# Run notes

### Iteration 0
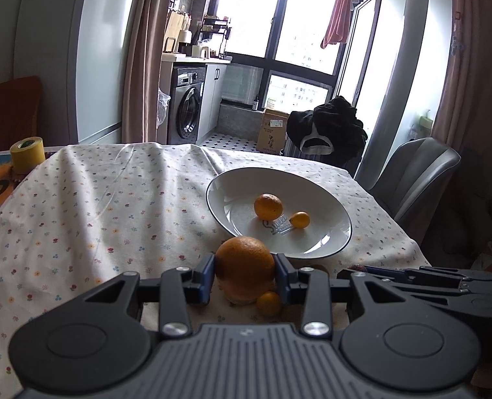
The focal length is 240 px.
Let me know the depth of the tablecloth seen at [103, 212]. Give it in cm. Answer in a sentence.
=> The tablecloth seen at [103, 212] appears at a camera distance of 28.7 centimeters.
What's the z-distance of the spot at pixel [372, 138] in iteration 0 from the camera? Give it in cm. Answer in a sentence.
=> Looking through the camera, the spot at pixel [372, 138] in iteration 0 is about 121.0 centimeters away.

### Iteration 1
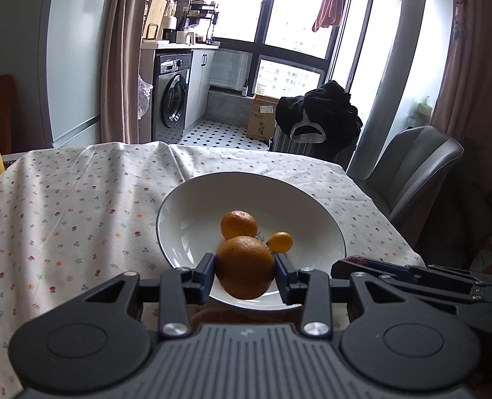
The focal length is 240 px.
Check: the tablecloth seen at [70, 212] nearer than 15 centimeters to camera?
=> No
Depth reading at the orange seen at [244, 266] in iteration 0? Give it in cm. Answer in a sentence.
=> From where the picture was taken, the orange seen at [244, 266] in iteration 0 is about 13.1 centimeters away.
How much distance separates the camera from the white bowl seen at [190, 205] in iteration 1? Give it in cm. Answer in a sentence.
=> The z-distance from the camera to the white bowl seen at [190, 205] in iteration 1 is 27.6 centimeters.
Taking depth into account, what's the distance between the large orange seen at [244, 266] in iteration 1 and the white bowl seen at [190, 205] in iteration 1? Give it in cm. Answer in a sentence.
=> A straight line from the large orange seen at [244, 266] in iteration 1 to the white bowl seen at [190, 205] in iteration 1 would be 16.2 centimeters long.
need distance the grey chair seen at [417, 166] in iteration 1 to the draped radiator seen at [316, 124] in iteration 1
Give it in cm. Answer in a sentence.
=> The segment joining the grey chair seen at [417, 166] in iteration 1 and the draped radiator seen at [316, 124] in iteration 1 has a length of 52.6 centimeters.
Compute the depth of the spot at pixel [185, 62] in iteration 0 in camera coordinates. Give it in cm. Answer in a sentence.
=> The camera sees the spot at pixel [185, 62] in iteration 0 at a depth of 148.3 centimeters.
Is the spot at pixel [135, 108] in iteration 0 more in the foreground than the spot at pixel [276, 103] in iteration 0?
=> Yes
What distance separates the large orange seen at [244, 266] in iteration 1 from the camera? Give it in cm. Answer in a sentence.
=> The large orange seen at [244, 266] in iteration 1 appears at a camera distance of 13.1 centimeters.
